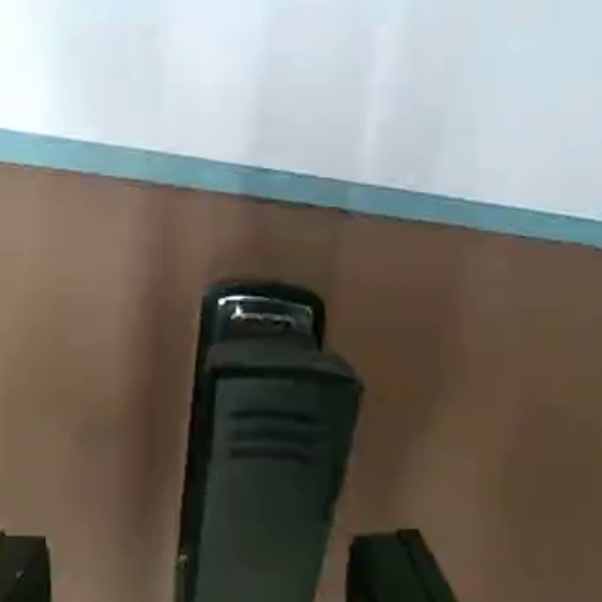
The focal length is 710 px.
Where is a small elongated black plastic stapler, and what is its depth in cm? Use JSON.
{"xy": [260, 511], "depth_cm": 15.5}
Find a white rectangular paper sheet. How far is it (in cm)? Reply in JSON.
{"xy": [388, 24], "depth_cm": 21.0}
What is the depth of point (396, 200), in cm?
22.0
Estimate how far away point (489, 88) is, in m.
0.215
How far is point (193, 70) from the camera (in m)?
0.210
